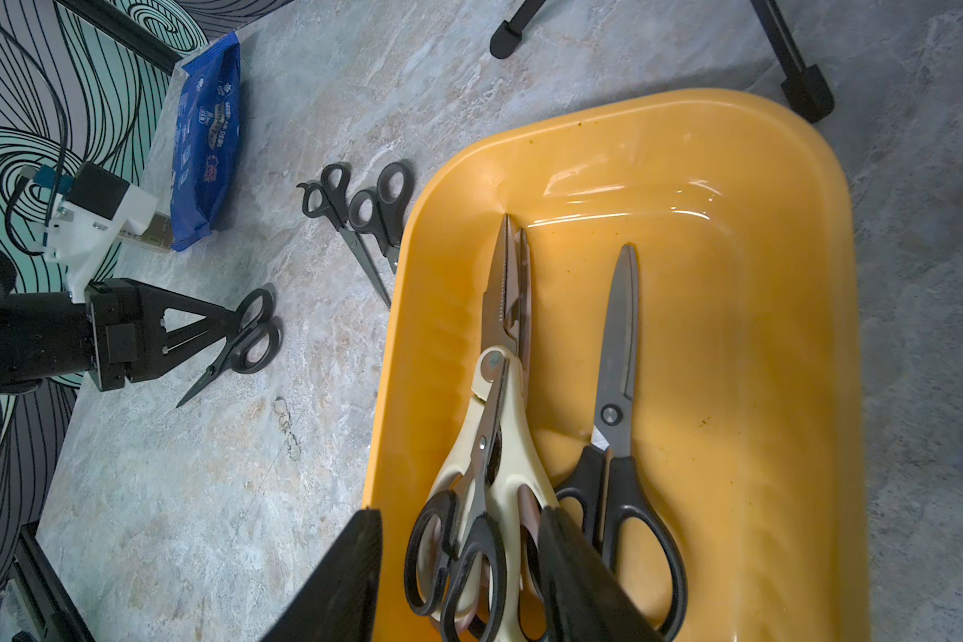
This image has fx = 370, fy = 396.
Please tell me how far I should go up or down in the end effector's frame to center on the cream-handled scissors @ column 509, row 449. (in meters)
Move 0.036 m down.
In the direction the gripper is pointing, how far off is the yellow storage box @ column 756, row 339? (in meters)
Roughly 0.071 m.
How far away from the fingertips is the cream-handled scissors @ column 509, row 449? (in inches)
Approximately 3.0 in.
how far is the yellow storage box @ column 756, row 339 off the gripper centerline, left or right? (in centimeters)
Looks like 12.5 cm right.
